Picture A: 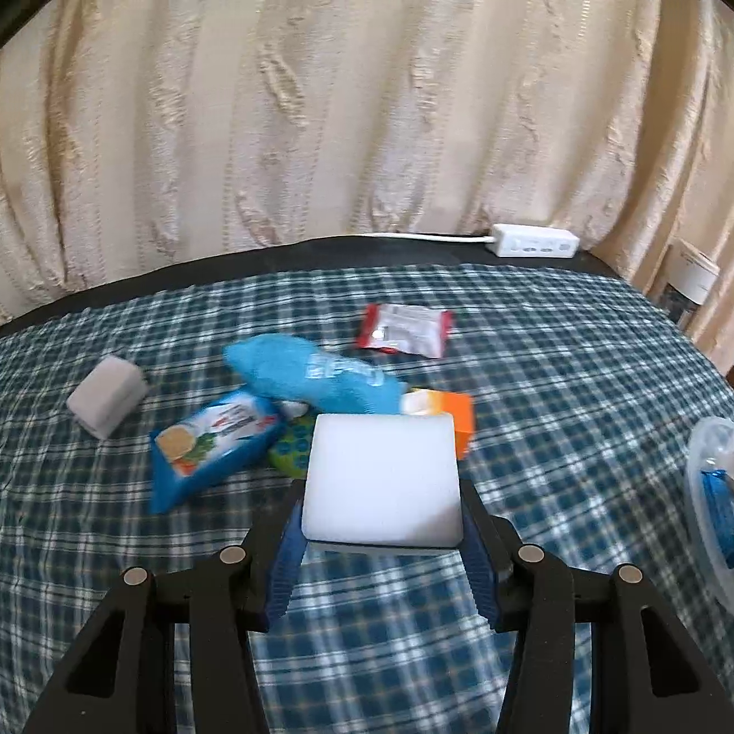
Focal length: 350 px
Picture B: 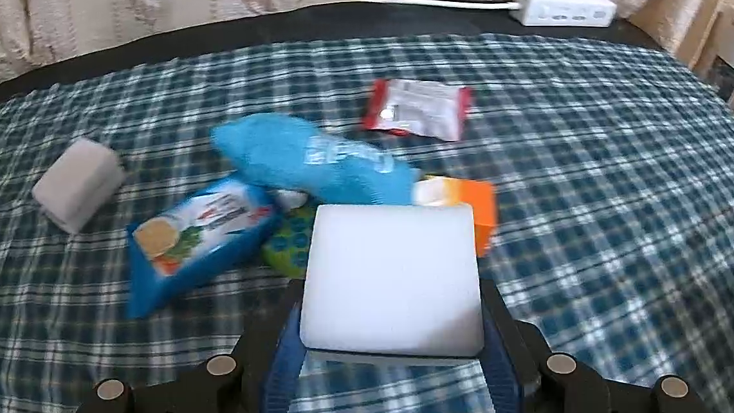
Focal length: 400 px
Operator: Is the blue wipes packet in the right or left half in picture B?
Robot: left
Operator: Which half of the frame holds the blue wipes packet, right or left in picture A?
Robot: left
